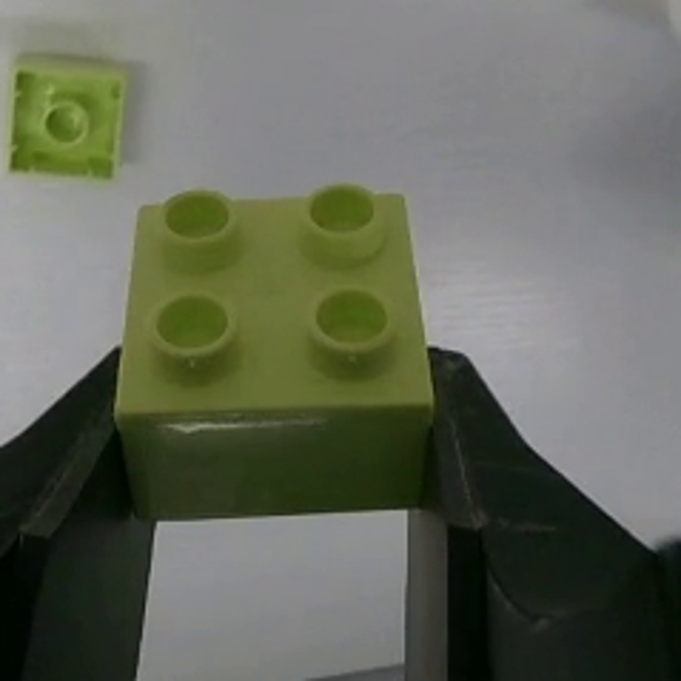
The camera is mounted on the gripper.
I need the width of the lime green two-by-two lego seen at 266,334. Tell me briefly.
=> Just about 3.4 centimetres.
